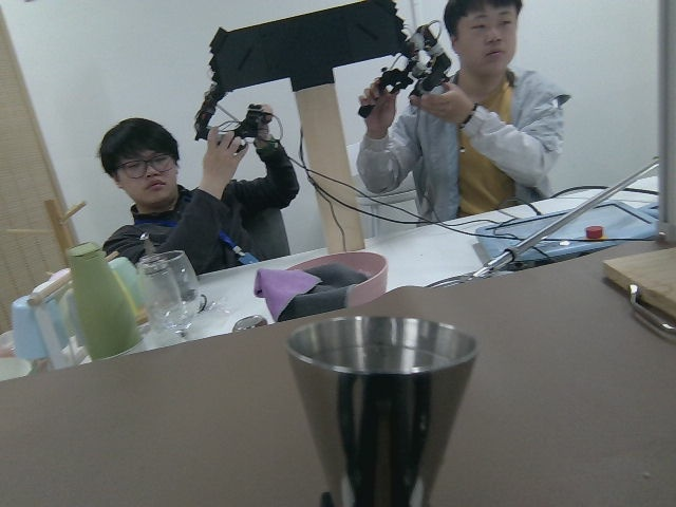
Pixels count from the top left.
In terms of depth, which comes first from the camera: pixel (437, 53) or pixel (525, 108)?
Answer:
Pixel (437, 53).
So which is further, pixel (267, 385) or pixel (72, 378)?
Answer:
Pixel (72, 378).
How far back from the lens is pixel (325, 200)?
Answer:
45.6 inches.
Let me know the depth of pixel (306, 427).
Answer:
15.5 inches.
